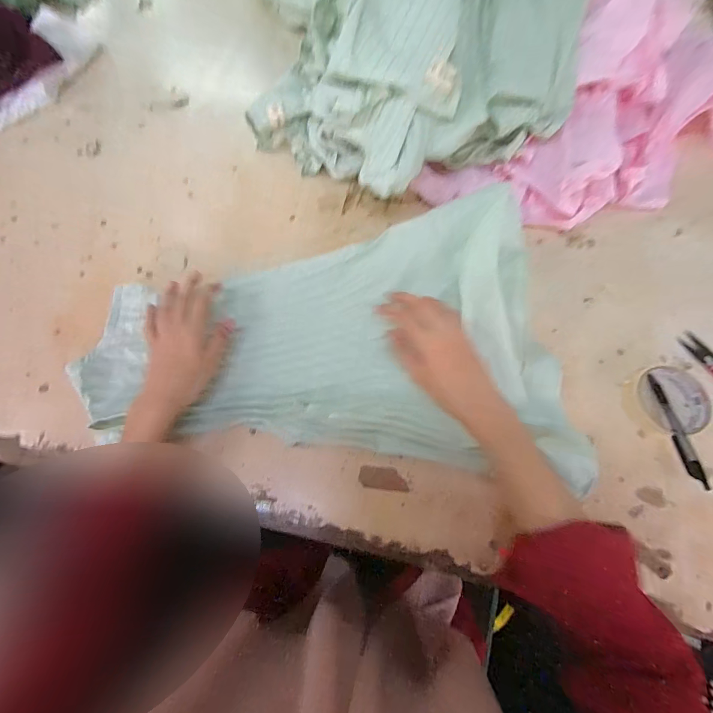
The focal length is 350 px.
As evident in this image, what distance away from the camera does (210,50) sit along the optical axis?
26.58 inches

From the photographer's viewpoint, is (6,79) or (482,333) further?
(6,79)

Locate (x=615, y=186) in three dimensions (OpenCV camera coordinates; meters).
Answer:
(0.382, -0.252, 0.526)

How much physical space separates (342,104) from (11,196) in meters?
0.50

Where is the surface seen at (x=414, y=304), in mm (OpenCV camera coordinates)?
(59, -53, 361)

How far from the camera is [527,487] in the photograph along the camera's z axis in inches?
13.01

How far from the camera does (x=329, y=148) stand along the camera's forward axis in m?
0.51

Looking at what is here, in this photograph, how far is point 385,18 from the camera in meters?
0.43

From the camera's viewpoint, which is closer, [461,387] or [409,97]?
[461,387]

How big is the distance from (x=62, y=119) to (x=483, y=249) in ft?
2.36

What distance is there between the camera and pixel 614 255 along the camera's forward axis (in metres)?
0.51

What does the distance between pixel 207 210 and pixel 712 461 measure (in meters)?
0.73

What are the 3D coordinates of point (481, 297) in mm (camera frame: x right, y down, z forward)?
(137, -64, 388)

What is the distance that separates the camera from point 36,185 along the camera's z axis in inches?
20.44

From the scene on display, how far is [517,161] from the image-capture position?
51.6cm

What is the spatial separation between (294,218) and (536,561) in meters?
0.51

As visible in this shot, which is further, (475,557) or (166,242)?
(166,242)

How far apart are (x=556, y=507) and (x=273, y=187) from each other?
0.55 m

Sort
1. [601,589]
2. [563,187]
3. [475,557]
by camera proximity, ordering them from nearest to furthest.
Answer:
[601,589], [475,557], [563,187]

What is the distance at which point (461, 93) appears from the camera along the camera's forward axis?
0.44m

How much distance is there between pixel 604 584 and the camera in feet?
0.96

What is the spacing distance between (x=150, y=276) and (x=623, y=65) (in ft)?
2.42

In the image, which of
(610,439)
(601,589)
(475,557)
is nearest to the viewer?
(601,589)
